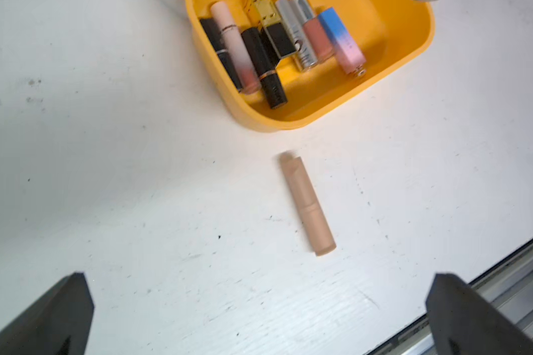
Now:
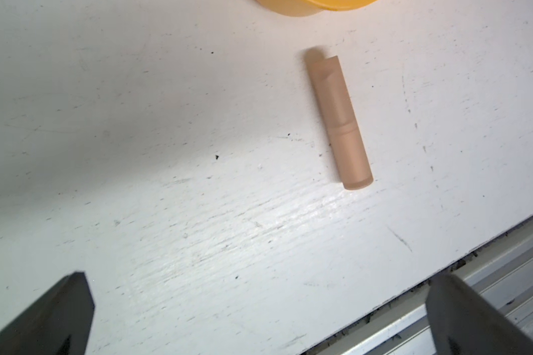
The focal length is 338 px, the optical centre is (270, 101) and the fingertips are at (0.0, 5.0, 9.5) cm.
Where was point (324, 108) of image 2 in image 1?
[295, 194]
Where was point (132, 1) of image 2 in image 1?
[161, 133]
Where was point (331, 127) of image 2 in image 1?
[301, 208]
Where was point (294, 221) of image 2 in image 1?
[280, 285]
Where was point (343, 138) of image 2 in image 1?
[310, 215]
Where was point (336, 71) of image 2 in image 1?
[300, 167]
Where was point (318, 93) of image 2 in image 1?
[290, 184]
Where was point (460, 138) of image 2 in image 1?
[406, 211]
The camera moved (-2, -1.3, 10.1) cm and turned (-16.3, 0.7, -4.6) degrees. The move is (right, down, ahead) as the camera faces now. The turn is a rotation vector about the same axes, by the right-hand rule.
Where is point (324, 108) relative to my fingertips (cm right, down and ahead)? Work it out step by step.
In image 1: (295, 194)
Lens distortion: small
Corrected for the turn = (295, 194) rotated by (16.3, -0.7, 4.6) degrees = (287, 97)
Disparity in x = 287 - 324 = -37 px
Pixels from centre = 287 - 270 = 17 px
Depth = (focal length · move right - pixels from centre · move ahead) / disparity = (338 · (-2) - 17 · 10.1) / (-37) = (-676 - 171.7) / (-37) = -847.7 / (-37) = 22.9 cm
Right of the camera = (x - centre x) · depth / focal length = (324 - 270) · 22.9 / 338 = 3.7 cm
Down from the camera = (y - centre y) · depth / focal length = (108 - 101) · 22.9 / 338 = 0.5 cm
From the fingertips = (right, down, depth) - fingertips = (3.7, 0.5, 22.9) - (0.0, 5.0, 9.5) = (3.7, -4.5, 13.4) cm
If I closed now, would that point be between the fingertips? no
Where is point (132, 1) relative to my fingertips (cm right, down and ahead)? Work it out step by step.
In image 1: (161, 133)
Lens distortion: small, but non-square pixels can throw off triangulation
Estimated depth ≈ 19.7 cm
Right of the camera ≈ -8.1 cm
Down from the camera ≈ -5.5 cm
From the fingertips = (right, down, depth) - fingertips = (-8.1, -5.5, 19.7) - (0.0, 5.0, 9.5) = (-8.1, -10.5, 10.2) cm
If I closed now, would that point be between the fingertips? no
